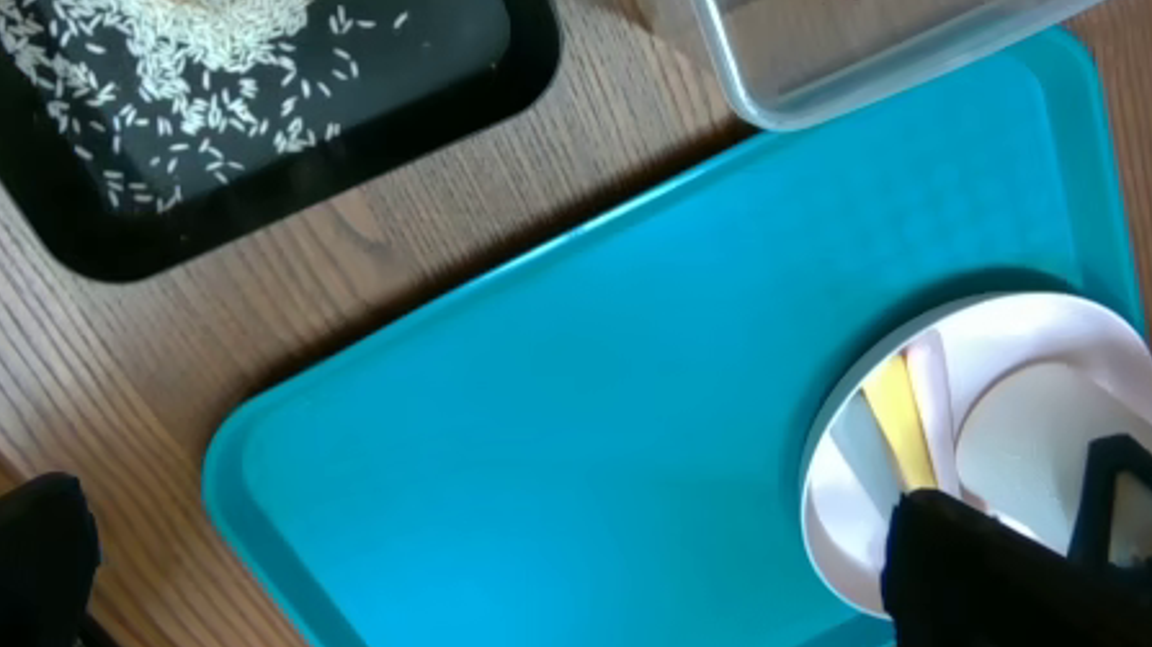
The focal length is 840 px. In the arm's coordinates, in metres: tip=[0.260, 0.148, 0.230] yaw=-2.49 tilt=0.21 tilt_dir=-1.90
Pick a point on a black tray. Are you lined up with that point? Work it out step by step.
Black tray: at (434, 96)
Where the gripper would land: (383, 106)
Gap right in the image ≈ 0.019 m
Gap up in the image ≈ 0.003 m
Image right, in the arm's axes = (cos(yaw), sin(yaw)) = (cos(-2.49), sin(-2.49)) = (-0.795, -0.606)
Image up, in the arm's axes = (-sin(yaw), cos(yaw)) = (0.606, -0.795)
Move = gap right · image right + gap up · image up = 0.019 · (-0.795, -0.606) + 0.003 · (0.606, -0.795) = (-0.013, -0.014) m
New position = tip + move = (0.260, 0.148) + (-0.013, -0.014) = (0.247, 0.134) m
Length of the move = √((-0.013)² + (-0.014)²) = 0.019 m
Lined up (within 0.02 m)? 0.019 < 0.02, so yes
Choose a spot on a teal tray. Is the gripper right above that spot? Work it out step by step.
Teal tray: at (503, 493)
Where the gripper would land: (383, 106)
Gap right in the image ≈ 0.049 m
Gap up in the image ≈ -0.180 m
Image right, in the arm's axes = (cos(yaw), sin(yaw)) = (cos(-2.49), sin(-2.49)) = (-0.795, -0.606)
Image up, in the arm's axes = (-sin(yaw), cos(yaw)) = (0.606, -0.795)
Move = gap right · image right + gap up · image up = 0.049 · (-0.795, -0.606) + (-0.180) · (0.606, -0.795) = (-0.148, 0.113) m
New position = tip + move = (0.260, 0.148) + (-0.148, 0.113) = (0.112, 0.261) m
Length of the move = √((-0.148)² + 0.113²) = 0.186 m
Lined up (within 0.02 m)? 0.186 ≥ 0.02, so no
